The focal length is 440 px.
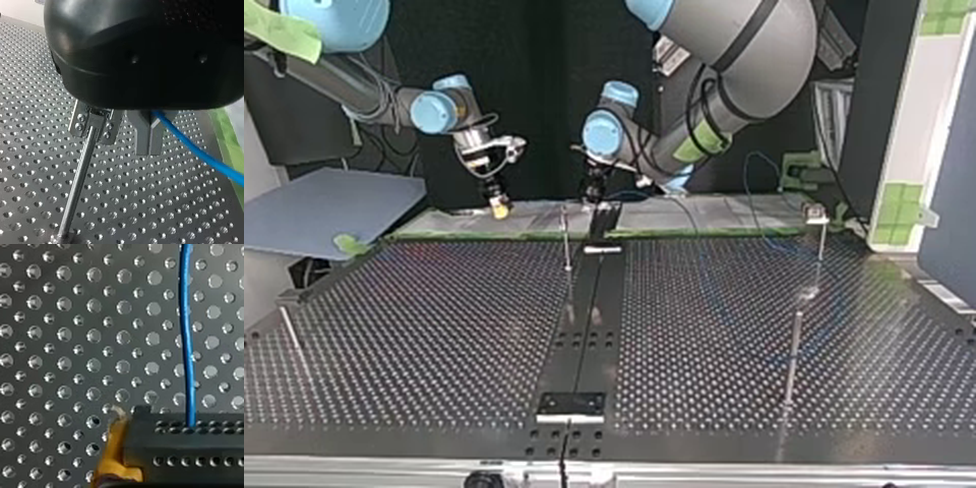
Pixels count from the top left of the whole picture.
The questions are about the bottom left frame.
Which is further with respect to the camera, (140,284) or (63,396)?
(63,396)

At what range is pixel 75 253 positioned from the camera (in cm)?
29.8

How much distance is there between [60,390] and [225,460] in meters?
0.217

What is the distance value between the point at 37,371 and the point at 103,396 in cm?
4.8

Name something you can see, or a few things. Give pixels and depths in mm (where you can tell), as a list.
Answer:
- blue cable (187, 322)
- grey connector block (202, 443): 111 mm

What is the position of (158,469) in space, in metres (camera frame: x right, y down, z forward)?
(0.009, 0.027, 0.114)

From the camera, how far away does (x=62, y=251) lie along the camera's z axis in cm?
30.0

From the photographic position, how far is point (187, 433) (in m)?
0.118

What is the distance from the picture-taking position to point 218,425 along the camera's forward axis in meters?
0.120

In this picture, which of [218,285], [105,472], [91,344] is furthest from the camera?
[91,344]

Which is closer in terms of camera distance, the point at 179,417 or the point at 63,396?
the point at 179,417

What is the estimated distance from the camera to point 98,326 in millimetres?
302

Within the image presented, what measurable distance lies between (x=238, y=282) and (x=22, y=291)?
14.3cm

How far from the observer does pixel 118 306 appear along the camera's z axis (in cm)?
29.7

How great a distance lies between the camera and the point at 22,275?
0.308 m

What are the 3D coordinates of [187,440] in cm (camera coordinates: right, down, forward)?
(1.7, 2.0, 11.4)

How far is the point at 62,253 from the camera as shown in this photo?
30.0 cm

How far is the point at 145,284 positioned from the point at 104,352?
0.054m
